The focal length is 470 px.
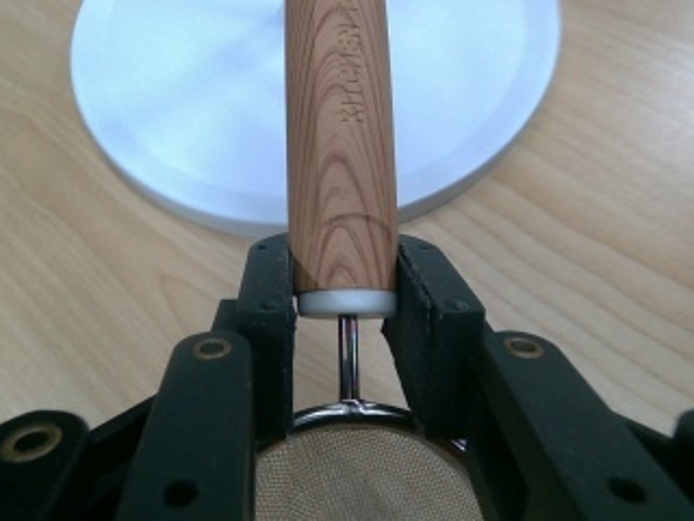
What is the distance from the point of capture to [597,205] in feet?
0.584

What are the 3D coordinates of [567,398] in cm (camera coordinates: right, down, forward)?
(2.8, 1.8, 6.3)

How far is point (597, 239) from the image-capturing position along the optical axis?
173 millimetres

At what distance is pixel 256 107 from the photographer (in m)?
0.185

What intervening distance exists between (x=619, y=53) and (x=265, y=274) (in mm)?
196

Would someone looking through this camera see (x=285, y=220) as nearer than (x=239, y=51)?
Yes

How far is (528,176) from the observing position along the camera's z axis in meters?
0.183

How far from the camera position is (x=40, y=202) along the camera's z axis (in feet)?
0.591

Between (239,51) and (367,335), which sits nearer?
(367,335)

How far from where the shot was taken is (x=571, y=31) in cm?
21.0

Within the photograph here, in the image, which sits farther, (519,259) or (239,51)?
(239,51)

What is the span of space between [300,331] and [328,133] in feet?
0.267

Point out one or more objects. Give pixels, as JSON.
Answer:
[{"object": "mesh strainer", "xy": [341, 163]}]

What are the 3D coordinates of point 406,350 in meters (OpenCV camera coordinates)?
(0.011, 0.017, 0.091)

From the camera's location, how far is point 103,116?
0.600 feet

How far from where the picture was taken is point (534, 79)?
186mm

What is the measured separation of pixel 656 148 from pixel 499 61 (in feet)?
0.222

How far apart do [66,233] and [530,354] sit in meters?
0.172
